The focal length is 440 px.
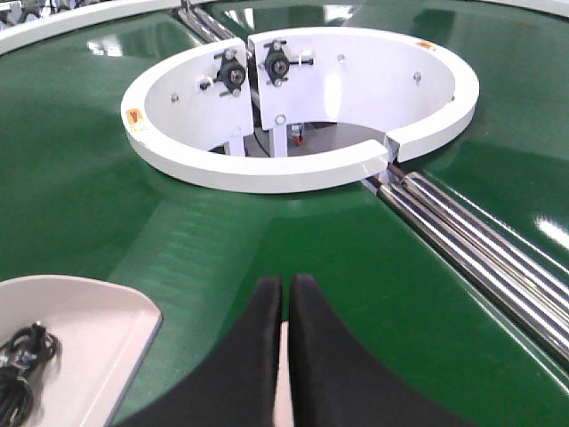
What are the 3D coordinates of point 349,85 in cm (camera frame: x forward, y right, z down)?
(107.3, 16.0, -27.7)

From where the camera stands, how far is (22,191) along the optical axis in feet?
2.12

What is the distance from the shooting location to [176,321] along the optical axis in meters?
0.45

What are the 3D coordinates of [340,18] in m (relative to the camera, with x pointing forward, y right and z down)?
(1.258, 0.162, -0.516)

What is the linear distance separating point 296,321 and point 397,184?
1.820ft

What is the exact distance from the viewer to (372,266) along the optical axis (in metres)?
0.49

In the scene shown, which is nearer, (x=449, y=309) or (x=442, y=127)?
(x=449, y=309)

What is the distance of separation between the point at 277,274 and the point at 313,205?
0.415ft

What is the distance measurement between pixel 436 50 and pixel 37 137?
0.78m

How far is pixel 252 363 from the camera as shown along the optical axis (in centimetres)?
7.5

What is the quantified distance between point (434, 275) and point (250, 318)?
16.66 inches

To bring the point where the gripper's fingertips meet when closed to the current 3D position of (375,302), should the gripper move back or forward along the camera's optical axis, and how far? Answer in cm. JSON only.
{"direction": "forward", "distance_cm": 33.4}

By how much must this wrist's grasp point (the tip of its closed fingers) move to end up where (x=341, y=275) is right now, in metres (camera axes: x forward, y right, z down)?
(0.367, 0.064, 0.055)

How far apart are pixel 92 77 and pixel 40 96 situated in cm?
11.8

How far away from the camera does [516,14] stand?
47.28 inches

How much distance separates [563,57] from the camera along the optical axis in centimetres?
95.5

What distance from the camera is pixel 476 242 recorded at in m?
0.52

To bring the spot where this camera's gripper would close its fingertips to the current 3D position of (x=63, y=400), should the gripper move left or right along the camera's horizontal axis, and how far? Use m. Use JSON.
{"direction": "left", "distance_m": 0.193}

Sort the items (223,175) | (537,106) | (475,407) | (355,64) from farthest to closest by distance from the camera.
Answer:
1. (355,64)
2. (537,106)
3. (223,175)
4. (475,407)

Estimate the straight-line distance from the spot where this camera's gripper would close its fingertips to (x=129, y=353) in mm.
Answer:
353

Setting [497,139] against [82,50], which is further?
[82,50]

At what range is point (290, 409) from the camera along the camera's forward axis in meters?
0.32

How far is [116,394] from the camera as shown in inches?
15.30

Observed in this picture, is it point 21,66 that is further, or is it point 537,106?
point 21,66

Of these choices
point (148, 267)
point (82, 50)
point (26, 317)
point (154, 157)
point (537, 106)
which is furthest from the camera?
point (82, 50)

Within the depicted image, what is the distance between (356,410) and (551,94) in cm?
92.5

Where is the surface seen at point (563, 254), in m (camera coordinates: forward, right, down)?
(0.500, 0.315, 0.063)
